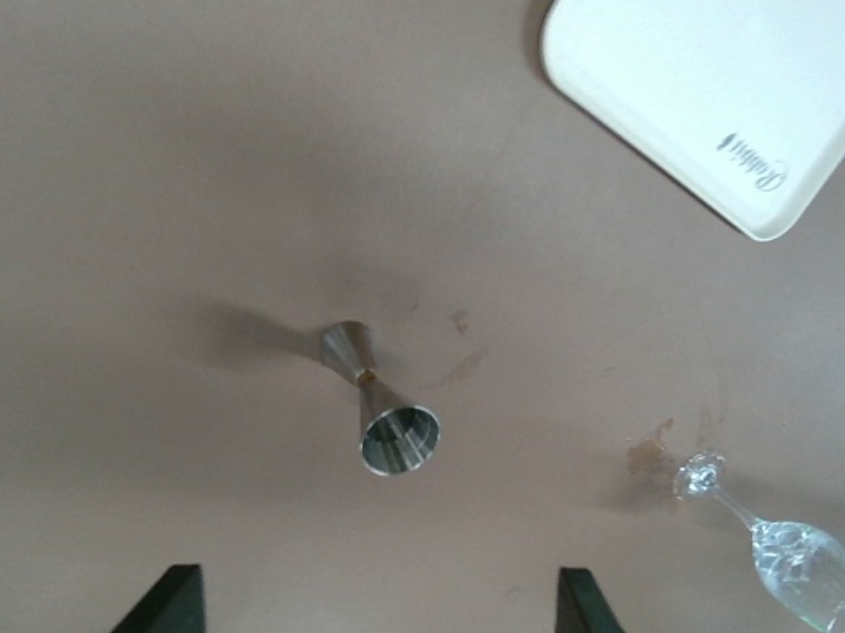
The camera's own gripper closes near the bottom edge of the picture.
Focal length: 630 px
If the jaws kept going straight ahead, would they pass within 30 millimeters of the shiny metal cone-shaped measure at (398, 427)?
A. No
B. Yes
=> B
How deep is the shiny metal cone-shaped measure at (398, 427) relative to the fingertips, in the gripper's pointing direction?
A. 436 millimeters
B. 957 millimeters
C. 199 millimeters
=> C
